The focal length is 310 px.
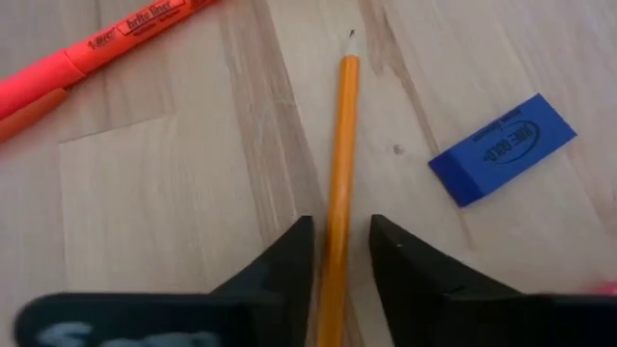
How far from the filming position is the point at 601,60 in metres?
0.12

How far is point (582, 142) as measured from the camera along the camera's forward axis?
0.362 feet

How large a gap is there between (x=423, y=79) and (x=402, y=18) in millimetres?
26

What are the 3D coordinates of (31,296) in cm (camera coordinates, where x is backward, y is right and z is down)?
(-9.4, -8.5, 3.7)

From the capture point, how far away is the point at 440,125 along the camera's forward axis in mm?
110

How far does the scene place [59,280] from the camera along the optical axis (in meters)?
0.10

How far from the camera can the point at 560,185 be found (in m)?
0.11

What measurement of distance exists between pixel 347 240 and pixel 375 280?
15mm

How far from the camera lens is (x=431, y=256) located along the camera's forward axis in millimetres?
74

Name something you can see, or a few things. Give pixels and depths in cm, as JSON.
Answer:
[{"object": "blue eraser", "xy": [502, 147], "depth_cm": 10.2}]

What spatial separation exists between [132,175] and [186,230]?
0.03 meters

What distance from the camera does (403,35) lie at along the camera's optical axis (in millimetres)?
117

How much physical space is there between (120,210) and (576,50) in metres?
0.17

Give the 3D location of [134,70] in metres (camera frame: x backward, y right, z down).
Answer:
(-0.110, -0.062, -0.037)

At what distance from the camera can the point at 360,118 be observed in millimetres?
109
